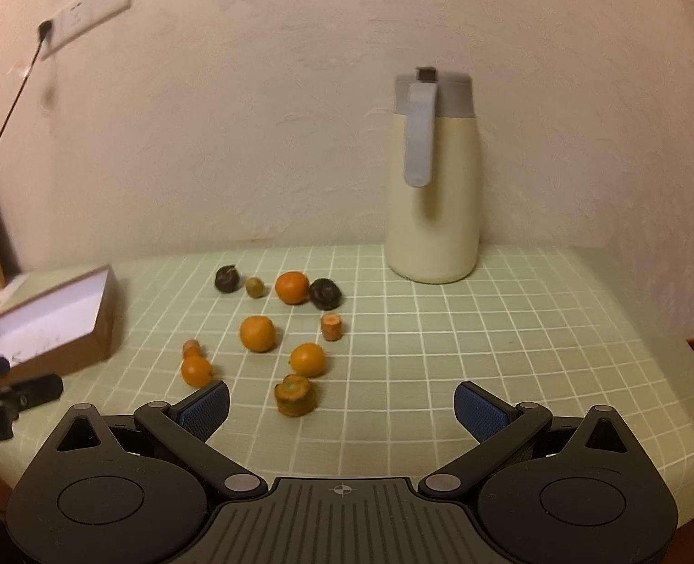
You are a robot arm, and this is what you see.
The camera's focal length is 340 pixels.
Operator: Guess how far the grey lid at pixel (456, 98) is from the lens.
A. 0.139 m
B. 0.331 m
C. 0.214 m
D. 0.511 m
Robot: B
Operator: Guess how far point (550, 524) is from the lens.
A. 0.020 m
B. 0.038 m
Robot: B
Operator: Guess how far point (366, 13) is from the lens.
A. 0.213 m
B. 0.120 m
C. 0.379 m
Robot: C
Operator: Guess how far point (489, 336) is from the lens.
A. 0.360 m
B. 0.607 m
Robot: A
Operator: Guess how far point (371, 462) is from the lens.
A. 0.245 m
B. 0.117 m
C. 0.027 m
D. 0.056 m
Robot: A
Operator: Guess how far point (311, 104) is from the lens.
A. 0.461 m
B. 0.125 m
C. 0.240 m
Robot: A
